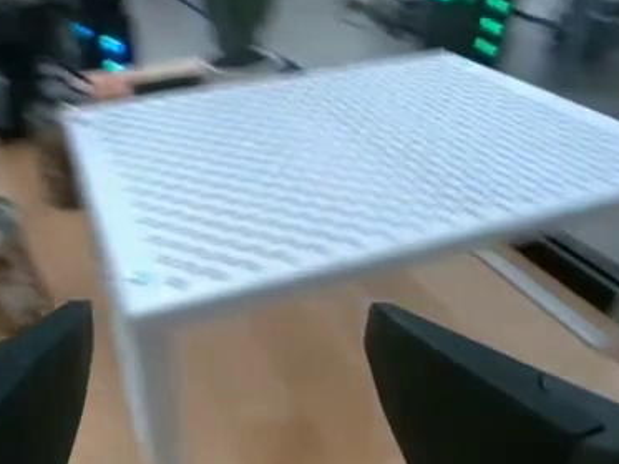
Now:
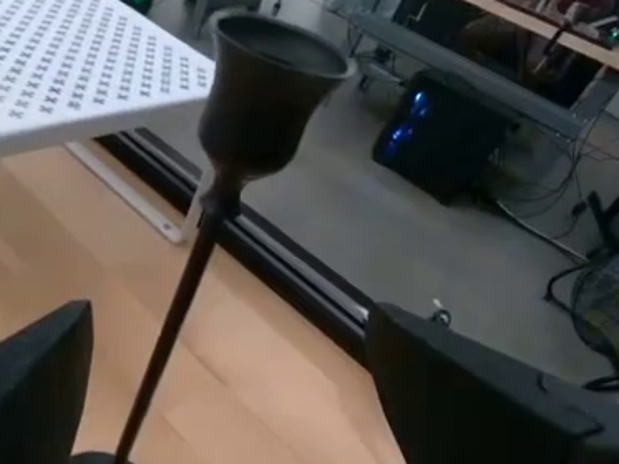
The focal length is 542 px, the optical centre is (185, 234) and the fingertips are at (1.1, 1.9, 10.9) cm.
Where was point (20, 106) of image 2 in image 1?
[444, 211]
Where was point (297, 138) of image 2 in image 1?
out of view
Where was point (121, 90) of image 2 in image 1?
[553, 185]
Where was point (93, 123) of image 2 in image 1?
[533, 223]
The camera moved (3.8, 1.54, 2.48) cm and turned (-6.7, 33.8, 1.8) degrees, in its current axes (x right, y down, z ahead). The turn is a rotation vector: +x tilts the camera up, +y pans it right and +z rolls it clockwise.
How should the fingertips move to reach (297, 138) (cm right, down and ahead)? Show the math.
Same point in image 1: out of view, so can't triangulate
Depth by eye: about 12.1 cm
Right of the camera = (x - centre x) * depth / focal length = (297 - 185) * 12.1 / 542 = 2.5 cm
Down from the camera = (y - centre y) * depth / focal length = (138 - 234) * 12.1 / 542 = -2.1 cm
From the fingertips = (right, down, depth) - fingertips = (2.5, -2.1, 12.1) - (1.1, 1.9, 10.9) = (1.4, -4.0, 1.2) cm
Between the fingers? no
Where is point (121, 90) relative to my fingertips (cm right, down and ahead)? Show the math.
Same point in image 1: (553, 185)
Lens distortion: small
Corrected for the turn = (553, 185) rotated by (6.7, -33.8, -1.8) degrees = (189, 128)
Parallax in x = 189 - 121 = 68 px
Pixels from centre = 189 - 185 = 4 px
Depth = (focal length * move right - pixels from centre * move ahead) / parallax = (542 * 3.8 - 4 * 2.48) / 68 = (2059.6 - 9.92) / 68 = 2049.68 / 68 = 30.1 cm
Right of the camera = (x - centre x) * depth / focal length = (121 - 185) * 30.1 / 542 = -3.6 cm
Down from the camera = (y - centre y) * depth / focal length = (90 - 234) * 30.1 / 542 = -8.0 cm
From the fingertips = (right, down, depth) - fingertips = (-3.6, -8.0, 30.1) - (1.1, 1.9, 10.9) = (-4.7, -9.9, 19.2) cm
Between the fingers? no
